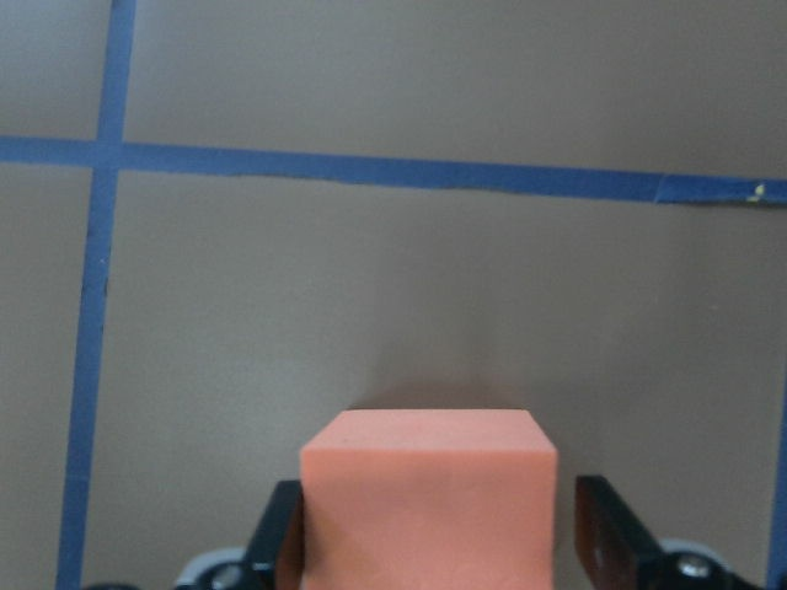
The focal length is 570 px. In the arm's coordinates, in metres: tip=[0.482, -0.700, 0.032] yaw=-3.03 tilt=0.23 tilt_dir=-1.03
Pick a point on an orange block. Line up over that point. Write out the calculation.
Orange block: at (424, 498)
Spot straight below the gripper: (438, 502)
Gap right in the image ≈ -0.002 m
Gap up in the image ≈ 0.005 m
Image right, in the arm's axes = (cos(yaw), sin(yaw)) = (cos(-3.03), sin(-3.03)) = (-0.994, -0.111)
Image up, in the arm's axes = (-sin(yaw), cos(yaw)) = (0.111, -0.994)
Move = gap right · image right + gap up · image up = -0.002 · (-0.994, -0.111) + 0.005 · (0.111, -0.994) = (0.003, -0.005) m
New position = tip + move = (0.482, -0.700) + (0.003, -0.005) = (0.485, -0.705) m
Distance to move = √(0.003² + (-0.005)²) = 0.006 m
Lined up already (within 0.02 m)? 0.006 < 0.02, so yes
